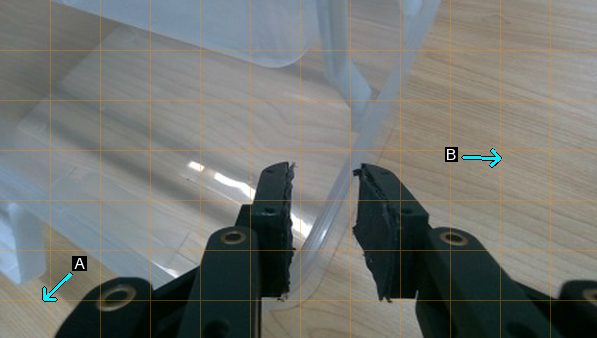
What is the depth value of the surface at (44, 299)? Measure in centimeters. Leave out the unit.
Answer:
20.0
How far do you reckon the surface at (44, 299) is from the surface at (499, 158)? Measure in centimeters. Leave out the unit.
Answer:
31.5
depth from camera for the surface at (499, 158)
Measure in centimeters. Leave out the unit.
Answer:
20.1
